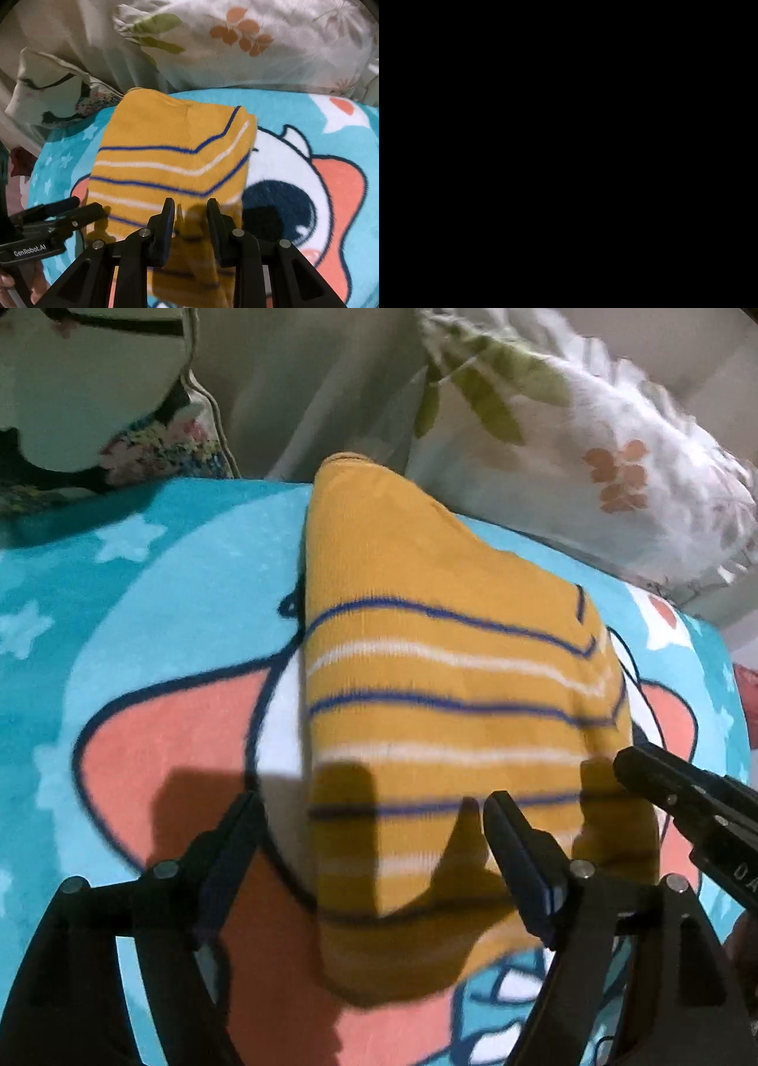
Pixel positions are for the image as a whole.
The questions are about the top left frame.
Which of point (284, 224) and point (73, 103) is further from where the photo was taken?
point (73, 103)

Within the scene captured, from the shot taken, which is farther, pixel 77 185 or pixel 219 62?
pixel 77 185

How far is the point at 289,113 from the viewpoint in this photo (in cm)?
19.5

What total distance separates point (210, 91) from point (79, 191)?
0.308 m

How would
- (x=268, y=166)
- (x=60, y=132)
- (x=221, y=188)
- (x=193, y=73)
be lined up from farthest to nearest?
1. (x=60, y=132)
2. (x=193, y=73)
3. (x=268, y=166)
4. (x=221, y=188)

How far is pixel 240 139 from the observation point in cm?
15.2

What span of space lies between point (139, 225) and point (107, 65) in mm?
325

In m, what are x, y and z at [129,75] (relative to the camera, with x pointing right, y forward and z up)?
(-0.134, 0.298, 0.177)

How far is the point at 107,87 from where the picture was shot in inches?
12.43

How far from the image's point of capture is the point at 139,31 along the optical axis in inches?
6.45

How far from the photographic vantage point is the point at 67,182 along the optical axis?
0.262 meters

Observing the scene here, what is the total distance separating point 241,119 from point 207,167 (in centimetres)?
7.3

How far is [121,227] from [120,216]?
0.51 inches

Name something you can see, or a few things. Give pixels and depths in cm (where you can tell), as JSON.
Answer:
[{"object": "floral white pillow", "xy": [256, 37], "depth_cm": 14.5}, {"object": "blanket", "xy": [344, 144]}]

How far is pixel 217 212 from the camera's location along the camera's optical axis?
96mm

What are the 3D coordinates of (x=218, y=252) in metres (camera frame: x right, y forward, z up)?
(0.015, 0.066, -0.049)

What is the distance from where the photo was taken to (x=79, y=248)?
0.181 meters

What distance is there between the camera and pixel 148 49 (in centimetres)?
19.9
